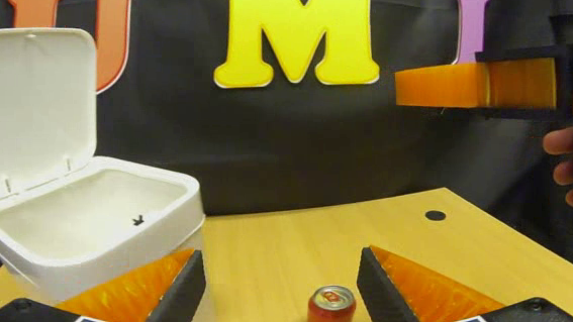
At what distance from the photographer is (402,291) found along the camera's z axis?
109 millimetres

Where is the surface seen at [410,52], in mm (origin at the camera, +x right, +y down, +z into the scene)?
(283, -272, 655)

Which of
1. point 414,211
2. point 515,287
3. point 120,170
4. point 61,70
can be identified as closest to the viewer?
point 61,70

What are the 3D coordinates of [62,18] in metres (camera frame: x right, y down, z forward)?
(-0.459, -0.309, 0.478)

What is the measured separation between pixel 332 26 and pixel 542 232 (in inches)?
36.14

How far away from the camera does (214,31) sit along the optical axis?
564mm

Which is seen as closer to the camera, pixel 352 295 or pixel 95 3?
pixel 352 295

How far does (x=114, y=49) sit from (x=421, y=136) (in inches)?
28.91

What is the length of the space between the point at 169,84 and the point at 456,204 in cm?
75.8

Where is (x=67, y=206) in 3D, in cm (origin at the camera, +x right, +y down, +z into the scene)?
(-26.5, 7.1, 32.7)

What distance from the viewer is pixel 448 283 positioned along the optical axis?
0.108 m

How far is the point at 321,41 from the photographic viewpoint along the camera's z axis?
0.620 m

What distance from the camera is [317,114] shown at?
2.184ft

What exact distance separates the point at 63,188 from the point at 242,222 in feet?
1.512

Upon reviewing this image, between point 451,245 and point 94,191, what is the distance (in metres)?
0.655

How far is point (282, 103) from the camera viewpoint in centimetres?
64.1

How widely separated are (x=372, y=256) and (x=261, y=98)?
0.534 metres

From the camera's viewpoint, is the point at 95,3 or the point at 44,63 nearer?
the point at 44,63

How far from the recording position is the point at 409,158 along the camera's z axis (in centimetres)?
78.2

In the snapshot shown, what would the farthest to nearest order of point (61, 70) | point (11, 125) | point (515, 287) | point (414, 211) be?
point (414, 211) > point (515, 287) > point (61, 70) > point (11, 125)

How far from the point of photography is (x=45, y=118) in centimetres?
29.0

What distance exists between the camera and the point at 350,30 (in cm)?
61.7
